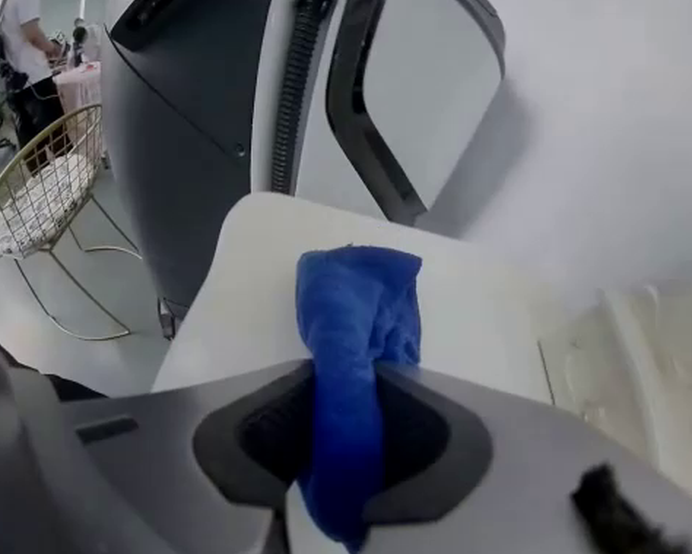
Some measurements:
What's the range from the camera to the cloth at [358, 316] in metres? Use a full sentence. Relative to the camera, the cloth at [358, 316] sits at a depth of 0.108 metres.
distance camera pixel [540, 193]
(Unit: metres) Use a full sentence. Seen from the camera, pixel [540, 193] lies at a depth of 0.297 metres.
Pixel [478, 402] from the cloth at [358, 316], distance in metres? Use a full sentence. A straight line from pixel [478, 402] to the cloth at [358, 316] would be 0.063 metres long.
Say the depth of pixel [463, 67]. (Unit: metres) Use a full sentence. The image puts pixel [463, 67] at a depth of 0.195 metres.
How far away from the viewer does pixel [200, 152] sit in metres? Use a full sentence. Along the camera's viewing axis, pixel [200, 152] is 0.245 metres out.
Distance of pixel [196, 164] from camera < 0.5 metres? Yes.
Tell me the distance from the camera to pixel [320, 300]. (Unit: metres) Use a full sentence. The camera is separated from pixel [320, 300] by 0.108 metres.
